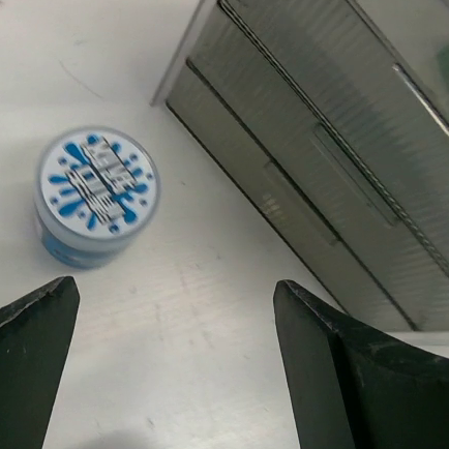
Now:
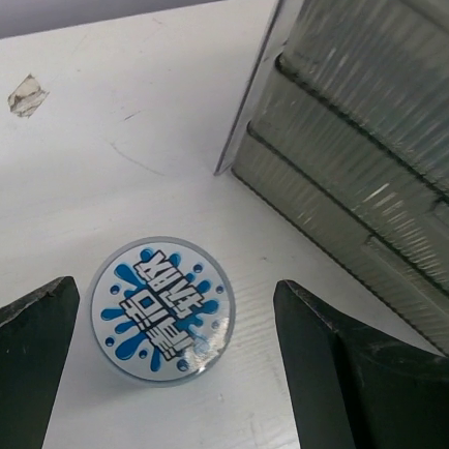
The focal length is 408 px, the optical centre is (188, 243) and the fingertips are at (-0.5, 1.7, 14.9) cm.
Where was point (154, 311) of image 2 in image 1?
[94, 184]
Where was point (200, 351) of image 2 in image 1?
[129, 220]
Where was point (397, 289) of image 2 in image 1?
[282, 210]
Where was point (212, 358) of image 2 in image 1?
[138, 227]
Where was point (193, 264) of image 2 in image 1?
[131, 153]
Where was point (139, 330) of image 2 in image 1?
[80, 197]
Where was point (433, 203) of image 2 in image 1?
[315, 125]
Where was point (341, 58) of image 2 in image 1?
[266, 4]
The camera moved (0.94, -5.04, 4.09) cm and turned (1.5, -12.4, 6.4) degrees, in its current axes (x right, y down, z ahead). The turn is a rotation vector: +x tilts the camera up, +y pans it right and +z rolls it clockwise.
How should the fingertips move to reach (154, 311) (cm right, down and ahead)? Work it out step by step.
Same point in image 1: (94, 184)
Lens distortion: small
Without the rotation = (94, 184) rotated by (-1.5, 12.4, -6.4) degrees = (179, 202)
Parallax in y = 202 - 311 = -109 px
Pixels from centre = 202 - 243 = -41 px
Depth = (focal length * move down - pixels from centre * move ahead) / parallax = (408 * (-5.04) - (-41) * 4.09) / (-109) = (-2056.32 - (-167.69)) / (-109) = -1888.63 / (-109) = 17.3 cm
Right of the camera = (x - centre x) * depth / focal length = (154 - 188) * 17.3 / 408 = -1.4 cm
Down from the camera = (y - centre y) * depth / focal length = (311 - 243) * 17.3 / 408 = 2.9 cm
From the fingertips = (right, down, depth) - fingertips = (-1.4, 2.9, 17.3) - (-0.5, 1.7, 14.9) = (-0.9, 1.2, 2.4) cm
Between the fingers? no
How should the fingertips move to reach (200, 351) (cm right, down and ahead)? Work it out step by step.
Same point in image 1: (129, 220)
Lens distortion: small
Without the rotation = (129, 220) rotated by (-1.5, 12.4, -6.4) degrees = (216, 233)
Parallax in y = 233 - 351 = -118 px
Pixels from centre = 233 - 243 = -10 px
Depth = (focal length * move down - pixels from centre * move ahead) / parallax = (408 * (-5.04) - (-10) * 4.09) / (-118) = (-2056.32 - (-40.9)) / (-118) = -2015.42 / (-118) = 17.1 cm
Right of the camera = (x - centre x) * depth / focal length = (200 - 188) * 17.1 / 408 = 0.5 cm
Down from the camera = (y - centre y) * depth / focal length = (351 - 243) * 17.1 / 408 = 4.5 cm
From the fingertips = (right, down, depth) - fingertips = (0.5, 4.5, 17.1) - (-0.5, 1.7, 14.9) = (1.0, 2.8, 2.2) cm
Between the fingers? no
